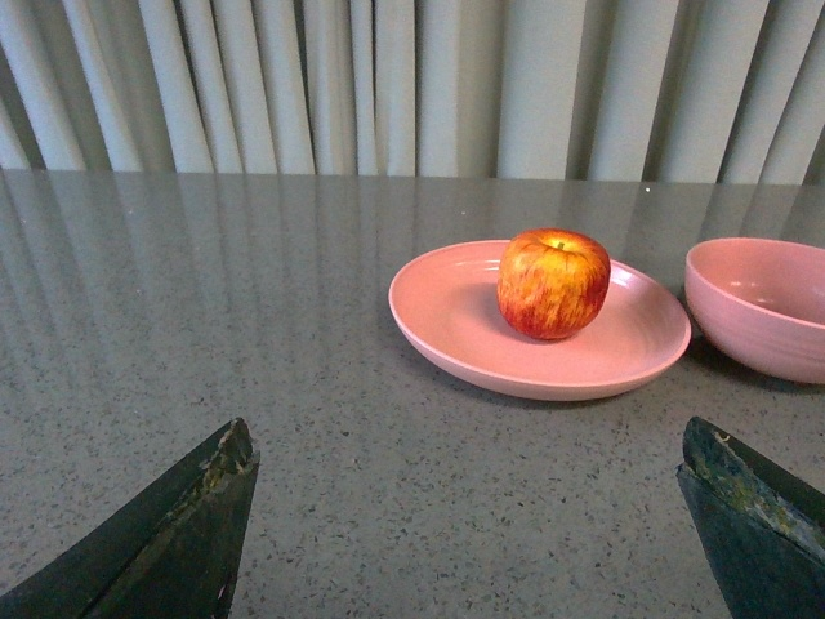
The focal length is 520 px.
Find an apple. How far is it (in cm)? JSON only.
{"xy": [554, 270], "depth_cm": 29.9}
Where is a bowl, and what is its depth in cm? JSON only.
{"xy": [754, 290], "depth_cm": 37.1}
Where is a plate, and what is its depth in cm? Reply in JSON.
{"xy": [442, 295], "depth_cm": 38.2}
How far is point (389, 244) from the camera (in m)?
0.499
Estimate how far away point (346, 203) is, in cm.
60.6
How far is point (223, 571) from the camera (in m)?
0.087
